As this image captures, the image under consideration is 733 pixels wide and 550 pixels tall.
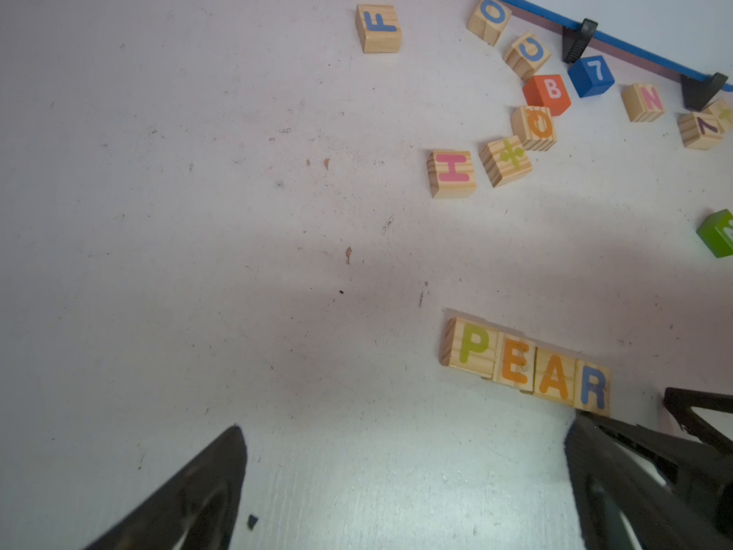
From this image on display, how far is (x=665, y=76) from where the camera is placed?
0.30m

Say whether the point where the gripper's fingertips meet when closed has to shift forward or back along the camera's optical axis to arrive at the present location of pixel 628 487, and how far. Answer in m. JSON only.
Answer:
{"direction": "back", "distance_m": 0.034}

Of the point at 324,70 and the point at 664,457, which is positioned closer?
the point at 664,457

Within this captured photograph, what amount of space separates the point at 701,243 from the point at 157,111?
44.8 cm

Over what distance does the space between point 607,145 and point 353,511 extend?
0.34 m

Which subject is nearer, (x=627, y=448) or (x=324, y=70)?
(x=627, y=448)

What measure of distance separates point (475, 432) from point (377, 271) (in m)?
0.12

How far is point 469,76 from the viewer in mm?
254

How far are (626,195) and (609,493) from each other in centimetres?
28.0

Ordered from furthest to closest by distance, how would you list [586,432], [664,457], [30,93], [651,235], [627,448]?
[651,235], [30,93], [627,448], [664,457], [586,432]

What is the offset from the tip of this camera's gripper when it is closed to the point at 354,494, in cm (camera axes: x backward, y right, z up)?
(-7.9, -1.5, -6.6)

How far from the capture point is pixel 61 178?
0.19 metres

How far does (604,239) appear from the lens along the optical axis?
239 mm

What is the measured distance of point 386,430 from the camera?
18.5cm

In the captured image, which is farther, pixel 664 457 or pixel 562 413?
pixel 562 413

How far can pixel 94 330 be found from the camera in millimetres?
176

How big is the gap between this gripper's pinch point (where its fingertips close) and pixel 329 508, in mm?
107

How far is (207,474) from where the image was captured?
86 mm

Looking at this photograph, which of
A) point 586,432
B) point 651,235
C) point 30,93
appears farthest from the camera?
point 651,235

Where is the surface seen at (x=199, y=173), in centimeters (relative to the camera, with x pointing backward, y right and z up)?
(-20.2, -10.3, 6.0)

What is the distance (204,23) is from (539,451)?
0.36 m

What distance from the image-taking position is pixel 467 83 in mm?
252

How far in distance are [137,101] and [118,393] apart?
0.541 feet

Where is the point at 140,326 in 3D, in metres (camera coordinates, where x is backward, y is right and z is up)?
(-0.179, -0.122, -0.026)

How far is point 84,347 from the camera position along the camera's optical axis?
17.3 cm

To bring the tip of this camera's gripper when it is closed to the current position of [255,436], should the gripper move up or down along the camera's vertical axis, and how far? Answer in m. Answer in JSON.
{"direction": "down", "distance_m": 0.033}

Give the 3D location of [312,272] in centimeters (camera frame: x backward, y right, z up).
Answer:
(-19.9, -3.3, 0.2)
